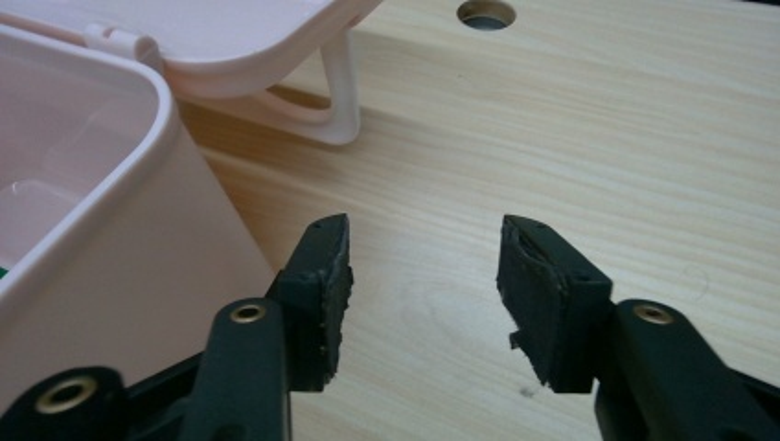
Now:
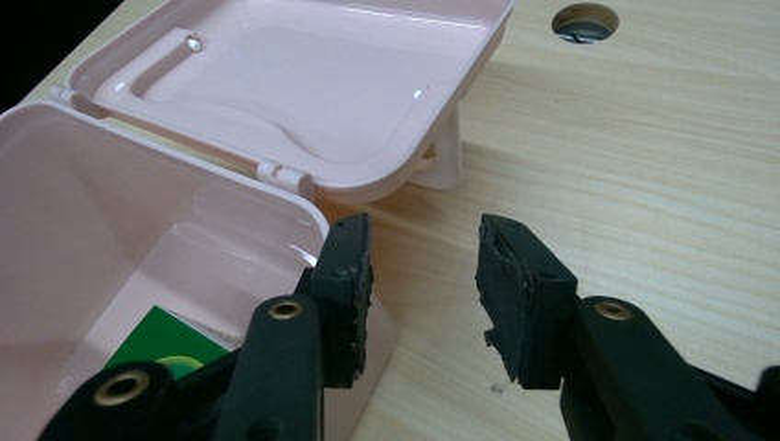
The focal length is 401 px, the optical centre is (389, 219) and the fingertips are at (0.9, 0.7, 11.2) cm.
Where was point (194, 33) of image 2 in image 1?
out of view
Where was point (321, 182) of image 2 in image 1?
[170, 58]
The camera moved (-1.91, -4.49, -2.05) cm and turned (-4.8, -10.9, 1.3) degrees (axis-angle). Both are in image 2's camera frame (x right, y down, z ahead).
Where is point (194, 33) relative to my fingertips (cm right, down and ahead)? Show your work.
Same point in image 1: out of view, so can't triangulate
Depth ≈ 25.8 cm
Right of the camera ≈ -12.7 cm
Down from the camera ≈ -12.1 cm
Offset = (right, down, depth) − fingertips = (-12.7, -12.1, 25.8) − (0.9, 0.7, 11.2) = (-13.6, -12.8, 14.6) cm
Would the fingertips close on that exact spot? no
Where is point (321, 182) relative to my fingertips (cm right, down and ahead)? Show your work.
Same point in image 1: (170, 58)
Lens distortion: small
Without the rotation = (170, 58) rotated by (4.8, 10.9, -1.3) degrees = (251, 37)
Parallax in y = 37 − 182 = -145 px
Pixels from centre = 37 − 219 = -182 px
Depth = (focal length × move down − pixels from centre × move ahead) ÷ parallax = (401 × (-4.49) − (-182) × (-2.05)) ÷ (-145) = (-1800.49 − 373.1) ÷ (-145) = -2173.59 ÷ (-145) = 15.0 cm
Right of the camera = (x − centre x) × depth ÷ focal length = (321 − 389) × 15.0 ÷ 401 = -2.5 cm
Down from the camera = (y − centre y) × depth ÷ focal length = (182 − 219) × 15.0 ÷ 401 = -1.4 cm
Offset = (right, down, depth) − fingertips = (-2.5, -1.4, 15.0) − (0.9, 0.7, 11.2) = (-3.4, -2.1, 3.8) cm
Would the fingertips close on that exact spot? no
